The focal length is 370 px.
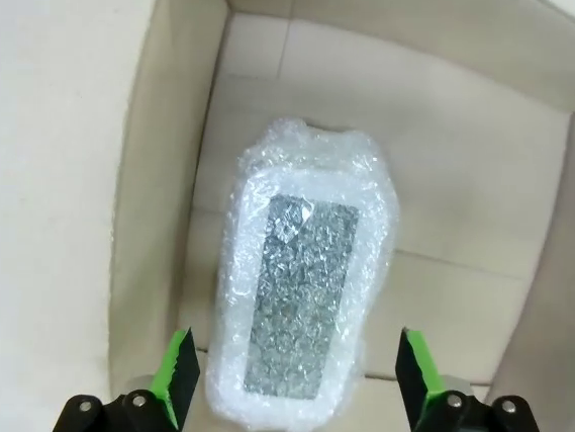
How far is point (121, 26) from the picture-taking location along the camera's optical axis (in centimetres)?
9.8

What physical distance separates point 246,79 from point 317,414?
195 millimetres

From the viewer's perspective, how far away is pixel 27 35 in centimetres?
9.2

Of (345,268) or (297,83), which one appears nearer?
(345,268)

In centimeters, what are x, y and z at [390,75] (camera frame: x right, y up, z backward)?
(6.2, 8.4, -20.2)

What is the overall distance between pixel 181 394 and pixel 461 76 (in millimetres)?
227

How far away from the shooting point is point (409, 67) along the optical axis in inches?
7.92

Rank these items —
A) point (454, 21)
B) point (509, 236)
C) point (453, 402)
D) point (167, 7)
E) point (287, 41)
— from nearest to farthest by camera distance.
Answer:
1. point (453, 402)
2. point (167, 7)
3. point (454, 21)
4. point (287, 41)
5. point (509, 236)

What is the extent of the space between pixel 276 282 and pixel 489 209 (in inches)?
5.97

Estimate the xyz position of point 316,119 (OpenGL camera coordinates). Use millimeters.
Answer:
(17, 56, -207)

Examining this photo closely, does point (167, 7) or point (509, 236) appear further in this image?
point (509, 236)

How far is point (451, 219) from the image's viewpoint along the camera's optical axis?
21.8 centimetres

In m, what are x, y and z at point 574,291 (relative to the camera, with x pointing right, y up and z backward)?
(0.187, -0.046, -0.182)

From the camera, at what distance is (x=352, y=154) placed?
0.531 ft

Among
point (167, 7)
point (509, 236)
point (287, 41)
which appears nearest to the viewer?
point (167, 7)

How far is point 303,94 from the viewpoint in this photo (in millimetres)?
204

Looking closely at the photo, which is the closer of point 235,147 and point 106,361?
point 106,361

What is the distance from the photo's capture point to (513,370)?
221 mm

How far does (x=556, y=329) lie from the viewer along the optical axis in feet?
0.62

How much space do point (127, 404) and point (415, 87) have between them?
0.21m

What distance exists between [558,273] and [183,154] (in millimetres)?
249

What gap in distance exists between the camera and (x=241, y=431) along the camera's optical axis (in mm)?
247

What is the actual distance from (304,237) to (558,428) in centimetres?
20.5
